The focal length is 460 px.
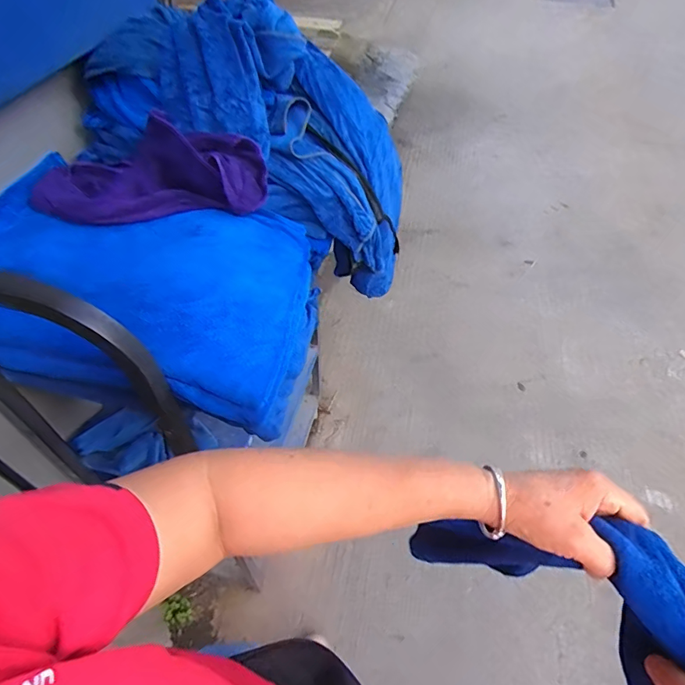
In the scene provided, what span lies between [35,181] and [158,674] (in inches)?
24.94

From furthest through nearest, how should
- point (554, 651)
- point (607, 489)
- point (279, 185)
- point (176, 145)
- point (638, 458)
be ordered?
point (638, 458)
point (554, 651)
point (279, 185)
point (176, 145)
point (607, 489)

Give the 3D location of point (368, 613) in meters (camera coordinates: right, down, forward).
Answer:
(0.071, 0.734, 1.253)

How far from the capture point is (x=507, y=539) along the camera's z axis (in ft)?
1.27

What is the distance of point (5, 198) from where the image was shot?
2.013 feet

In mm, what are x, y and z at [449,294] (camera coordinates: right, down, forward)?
(488, -220, 2094)

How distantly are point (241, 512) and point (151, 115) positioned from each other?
1.827 feet

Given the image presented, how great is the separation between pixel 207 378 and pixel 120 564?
0.29 m

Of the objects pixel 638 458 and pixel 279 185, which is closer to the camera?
pixel 279 185

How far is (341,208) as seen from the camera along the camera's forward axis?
715mm

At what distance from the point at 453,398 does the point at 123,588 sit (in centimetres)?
156.4

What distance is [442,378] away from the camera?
5.745ft

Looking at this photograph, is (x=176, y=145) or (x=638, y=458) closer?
(x=176, y=145)

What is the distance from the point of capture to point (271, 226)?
676 mm

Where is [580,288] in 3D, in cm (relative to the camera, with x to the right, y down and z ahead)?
(112.0, -25.2, 216.4)

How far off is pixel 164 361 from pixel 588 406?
5.284 ft

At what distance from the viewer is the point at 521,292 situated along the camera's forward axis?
2.10 m

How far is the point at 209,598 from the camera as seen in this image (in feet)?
4.03

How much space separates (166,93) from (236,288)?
0.33 metres

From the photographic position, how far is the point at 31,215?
0.60m

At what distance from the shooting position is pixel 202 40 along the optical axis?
2.169ft

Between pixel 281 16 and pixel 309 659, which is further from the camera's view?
pixel 281 16

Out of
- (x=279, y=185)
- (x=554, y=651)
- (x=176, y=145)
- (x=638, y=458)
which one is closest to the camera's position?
(x=176, y=145)
